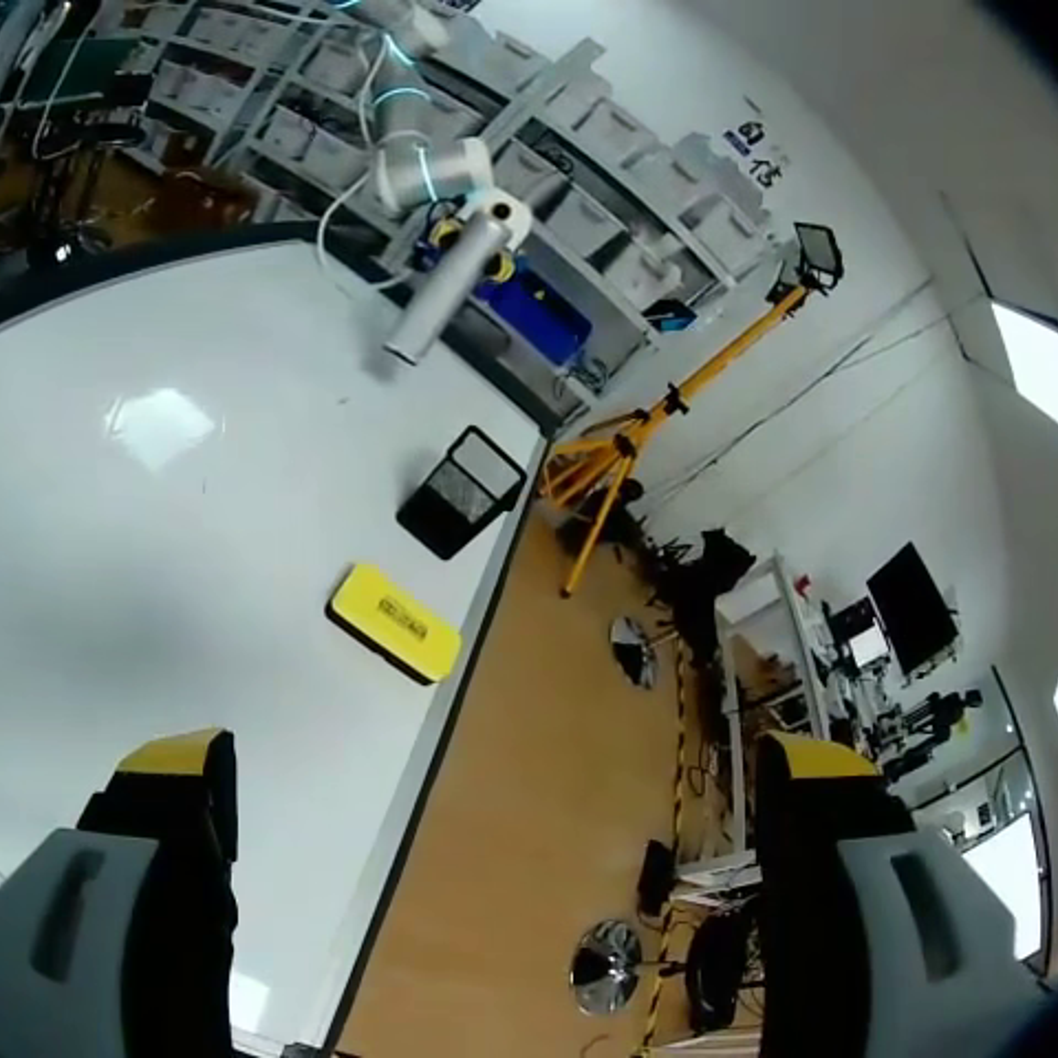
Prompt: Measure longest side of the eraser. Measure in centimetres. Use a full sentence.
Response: The longest side of the eraser is approximately 11.2 cm.

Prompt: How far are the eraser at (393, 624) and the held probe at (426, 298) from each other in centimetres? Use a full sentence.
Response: The vector from the eraser to the held probe has a length of 33.4 cm.

